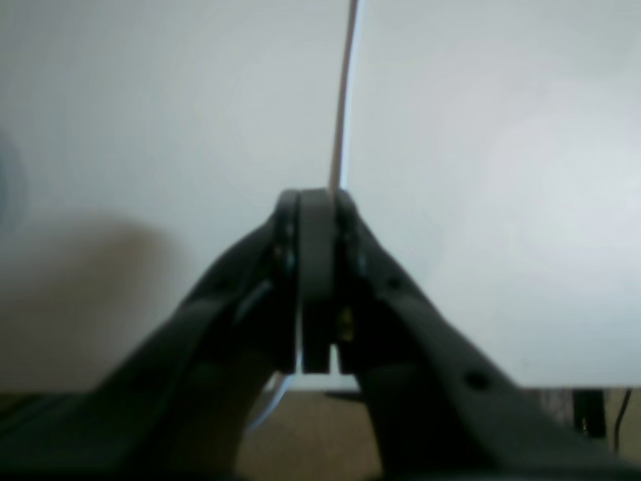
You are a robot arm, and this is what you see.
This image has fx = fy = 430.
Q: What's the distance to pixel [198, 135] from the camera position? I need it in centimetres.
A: 20.1 cm
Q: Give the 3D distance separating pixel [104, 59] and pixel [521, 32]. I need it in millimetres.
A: 193 mm
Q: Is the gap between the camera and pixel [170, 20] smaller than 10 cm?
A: no
